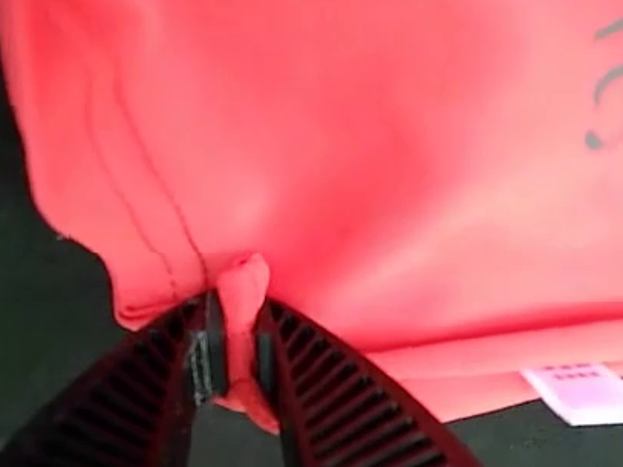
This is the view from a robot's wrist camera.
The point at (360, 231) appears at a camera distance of 13.7 centimeters.
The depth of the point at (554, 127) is 13.6 centimeters.
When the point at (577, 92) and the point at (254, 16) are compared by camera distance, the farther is the point at (577, 92).
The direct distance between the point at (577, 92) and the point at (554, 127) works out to 0.8 centimeters.
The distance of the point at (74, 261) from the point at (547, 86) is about 9.4 centimeters.
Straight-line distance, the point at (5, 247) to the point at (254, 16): 6.4 centimeters.
